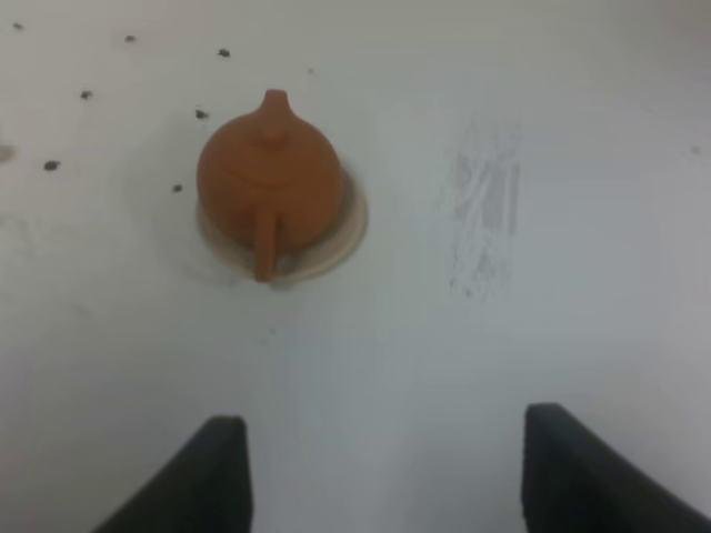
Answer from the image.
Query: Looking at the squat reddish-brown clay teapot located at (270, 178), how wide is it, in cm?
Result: 8.5 cm.
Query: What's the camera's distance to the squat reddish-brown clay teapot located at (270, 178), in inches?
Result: 15.0 in.
